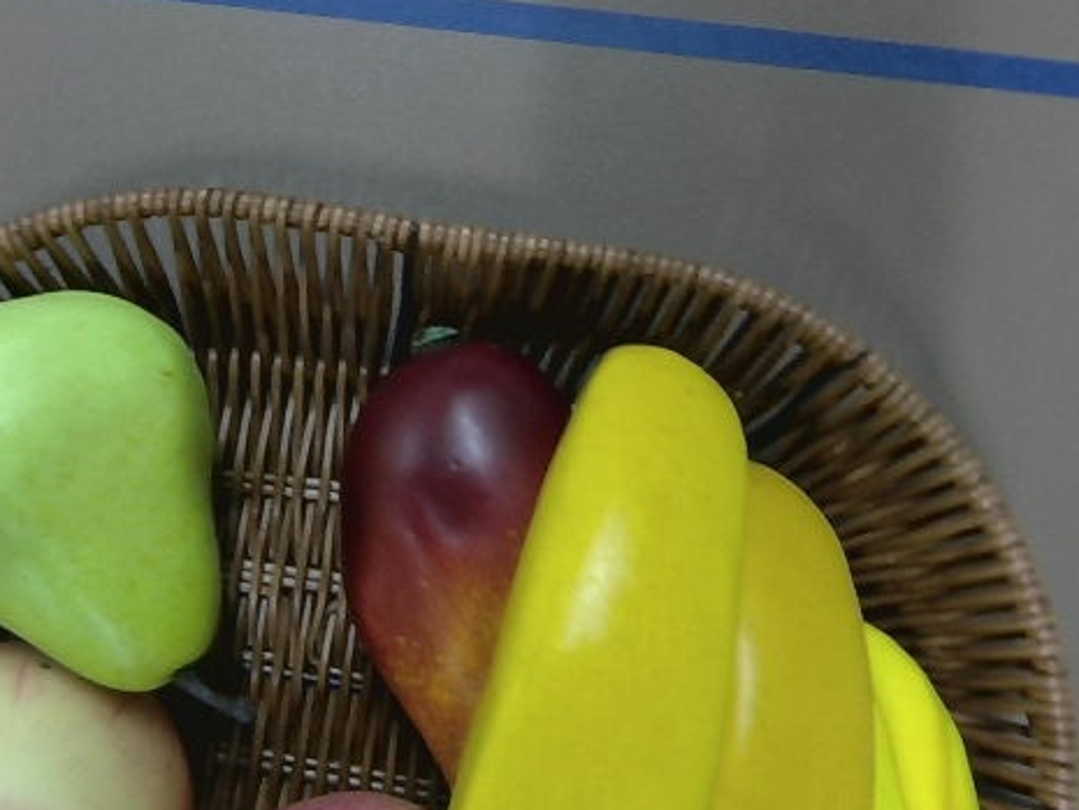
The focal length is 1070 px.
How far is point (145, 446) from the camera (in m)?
0.218
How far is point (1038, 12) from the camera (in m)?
0.287
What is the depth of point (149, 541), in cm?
21.8
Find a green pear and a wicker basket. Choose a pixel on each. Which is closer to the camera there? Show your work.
Green pear: at (33, 444), depth ≈ 20.7 cm
Wicker basket: at (295, 298), depth ≈ 25.6 cm
Comparison: 20.7 < 25.6
Closer: green pear
